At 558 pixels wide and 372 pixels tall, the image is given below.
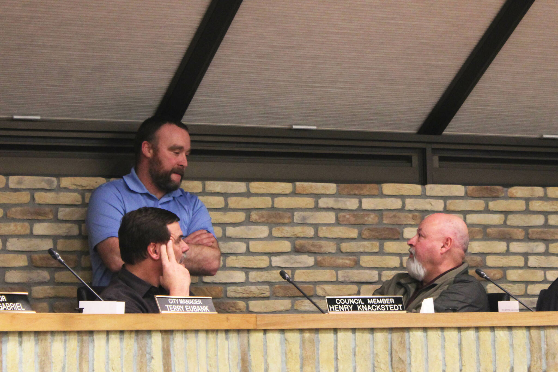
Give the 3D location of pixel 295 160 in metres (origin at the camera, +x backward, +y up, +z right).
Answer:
(-7.91, 0.14, 0.09)

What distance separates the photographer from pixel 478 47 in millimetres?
7199

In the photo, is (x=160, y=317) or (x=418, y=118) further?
(x=418, y=118)

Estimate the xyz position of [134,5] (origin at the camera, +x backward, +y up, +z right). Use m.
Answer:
(-6.29, 0.78, -0.63)

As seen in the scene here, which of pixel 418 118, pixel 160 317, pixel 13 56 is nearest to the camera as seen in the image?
pixel 160 317

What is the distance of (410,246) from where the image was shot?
7023 millimetres

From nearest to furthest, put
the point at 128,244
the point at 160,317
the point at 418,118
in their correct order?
the point at 160,317, the point at 128,244, the point at 418,118

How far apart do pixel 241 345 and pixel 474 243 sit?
4535 millimetres

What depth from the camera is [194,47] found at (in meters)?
6.73

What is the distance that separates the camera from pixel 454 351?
4.07 meters

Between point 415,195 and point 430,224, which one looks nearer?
point 430,224

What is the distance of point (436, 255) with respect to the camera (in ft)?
22.0

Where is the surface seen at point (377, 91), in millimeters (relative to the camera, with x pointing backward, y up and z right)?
(-7465, 488, 507)

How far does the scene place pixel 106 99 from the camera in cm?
708

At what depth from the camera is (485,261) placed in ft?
26.9

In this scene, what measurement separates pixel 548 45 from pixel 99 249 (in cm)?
249

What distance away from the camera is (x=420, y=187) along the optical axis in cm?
816

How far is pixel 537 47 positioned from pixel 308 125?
1.28 metres

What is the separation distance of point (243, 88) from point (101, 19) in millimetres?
1068

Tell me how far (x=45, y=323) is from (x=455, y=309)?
2.62 m

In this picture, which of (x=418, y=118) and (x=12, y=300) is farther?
(x=418, y=118)

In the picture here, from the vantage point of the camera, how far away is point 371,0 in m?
6.60

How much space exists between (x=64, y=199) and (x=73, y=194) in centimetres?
5
